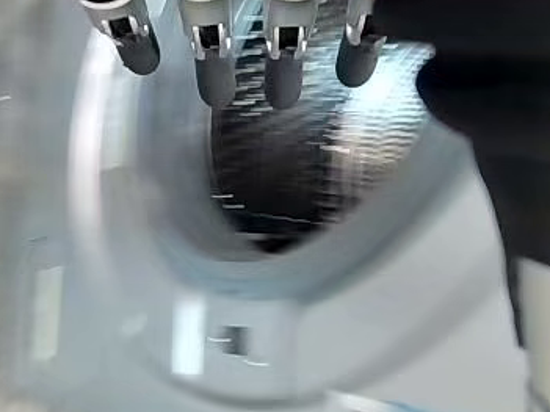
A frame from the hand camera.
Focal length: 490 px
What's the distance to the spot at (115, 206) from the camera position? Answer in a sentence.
In this image, the depth of the spot at (115, 206) is roughly 0.425 meters.
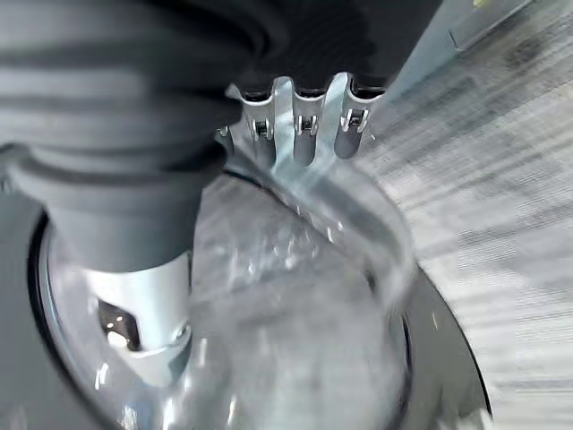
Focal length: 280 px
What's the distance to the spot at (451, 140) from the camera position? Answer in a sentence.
In this image, the depth of the spot at (451, 140) is roughly 0.499 meters.
